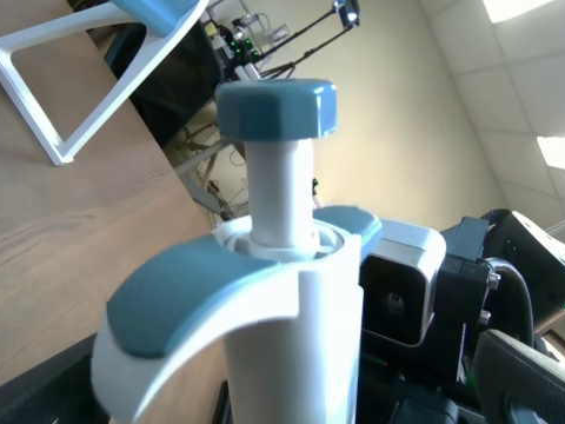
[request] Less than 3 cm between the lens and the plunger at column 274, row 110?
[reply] No
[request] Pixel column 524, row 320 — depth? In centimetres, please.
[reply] ~18.8 cm
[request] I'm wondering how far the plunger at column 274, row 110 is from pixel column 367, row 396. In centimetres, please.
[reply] ~14.9 cm
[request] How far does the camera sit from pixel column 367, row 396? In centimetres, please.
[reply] ~16.7 cm
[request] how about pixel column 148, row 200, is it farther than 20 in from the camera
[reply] Yes
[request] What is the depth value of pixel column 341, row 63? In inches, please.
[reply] ~161.9 in
